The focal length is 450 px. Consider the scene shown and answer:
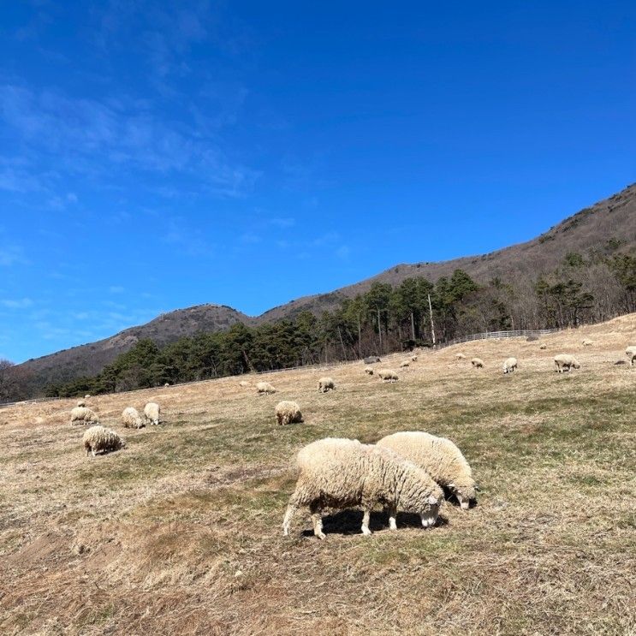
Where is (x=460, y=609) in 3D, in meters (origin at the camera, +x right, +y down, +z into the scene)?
(1.89, 3.85, 5.89)

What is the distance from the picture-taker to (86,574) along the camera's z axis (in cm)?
828

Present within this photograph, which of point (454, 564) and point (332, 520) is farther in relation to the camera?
point (332, 520)

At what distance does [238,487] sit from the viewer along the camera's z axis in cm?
1234

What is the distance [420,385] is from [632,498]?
22968 mm

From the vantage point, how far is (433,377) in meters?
36.0

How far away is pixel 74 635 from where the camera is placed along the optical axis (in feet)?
21.3

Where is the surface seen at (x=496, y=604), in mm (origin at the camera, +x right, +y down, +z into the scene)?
(2383, 3820, 5949)

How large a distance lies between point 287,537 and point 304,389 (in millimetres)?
33385

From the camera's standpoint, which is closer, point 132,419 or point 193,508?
point 193,508

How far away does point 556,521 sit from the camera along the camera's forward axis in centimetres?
829

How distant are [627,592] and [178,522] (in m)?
8.21

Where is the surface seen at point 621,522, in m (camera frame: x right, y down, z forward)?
(5.41, 3.65, 7.98)

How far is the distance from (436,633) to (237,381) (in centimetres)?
5882

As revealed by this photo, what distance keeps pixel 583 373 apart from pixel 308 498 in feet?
76.6

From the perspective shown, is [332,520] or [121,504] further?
[121,504]

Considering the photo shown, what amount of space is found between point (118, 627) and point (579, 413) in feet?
51.9

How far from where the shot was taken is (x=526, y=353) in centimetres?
4825

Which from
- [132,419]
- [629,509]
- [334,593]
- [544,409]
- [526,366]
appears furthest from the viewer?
[526,366]

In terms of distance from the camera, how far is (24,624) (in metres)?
6.85

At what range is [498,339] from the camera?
214 ft

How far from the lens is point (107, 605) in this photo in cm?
715

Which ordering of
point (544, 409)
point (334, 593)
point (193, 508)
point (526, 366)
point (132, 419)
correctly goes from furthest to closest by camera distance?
point (526, 366)
point (132, 419)
point (544, 409)
point (193, 508)
point (334, 593)
